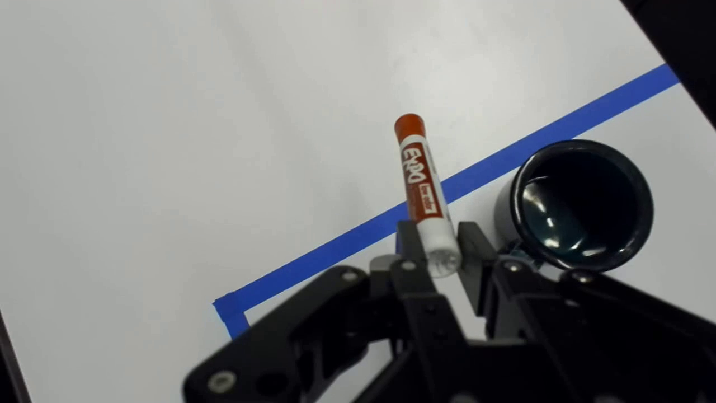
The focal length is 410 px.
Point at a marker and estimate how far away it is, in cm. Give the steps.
Position in the image: (422, 179)
Edges: (406, 200), (442, 190)
Size in the image = sqrt((442 - 406)**2 + (200 - 190)**2) = 37 px
Real size ~ 1.7 cm
Distance = focal length * real size / size in the image = 410 * 1.7 / 37 = 18.8 cm
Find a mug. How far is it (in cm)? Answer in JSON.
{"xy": [578, 207], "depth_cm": 38.9}
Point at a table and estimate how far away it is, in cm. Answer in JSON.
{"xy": [168, 139], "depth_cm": 47.8}
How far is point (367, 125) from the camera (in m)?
0.446
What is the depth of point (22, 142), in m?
0.498
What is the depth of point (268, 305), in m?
0.436
